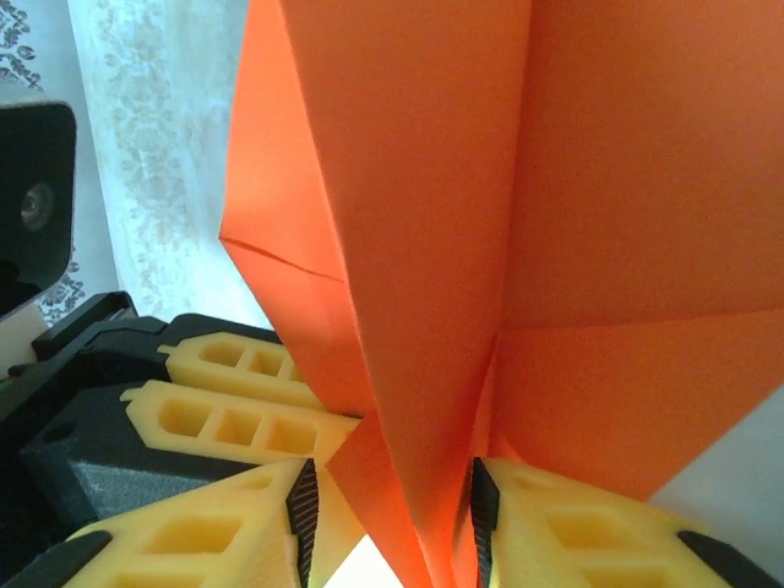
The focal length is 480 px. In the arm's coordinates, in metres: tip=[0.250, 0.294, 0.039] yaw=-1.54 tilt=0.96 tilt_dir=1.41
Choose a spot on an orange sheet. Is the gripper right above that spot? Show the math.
Orange sheet: pixel (505, 214)
Where the gripper would land: (451, 454)
Error right in the image ≈ 0.002 m
Error up in the image ≈ 0.049 m
Image right, in the arm's axes = (cos(yaw), sin(yaw)) = (cos(-1.54), sin(-1.54)) = (0.031, -1.000)
Image up, in the arm's axes = (-sin(yaw), cos(yaw)) = (1.000, 0.031)
Move = error right × image right + error up × image up = 0.002 × (0.031, -1.000) + 0.049 × (1.000, 0.031) = (0.049, 0.000) m
New position = tip + move = (0.250, 0.294) + (0.049, 0.000) = (0.299, 0.294) m
Length of the move = √(0.049² + 0.000²) = 0.049 m
Lined up (within 0.02 m)? 0.049 ≥ 0.02, so no
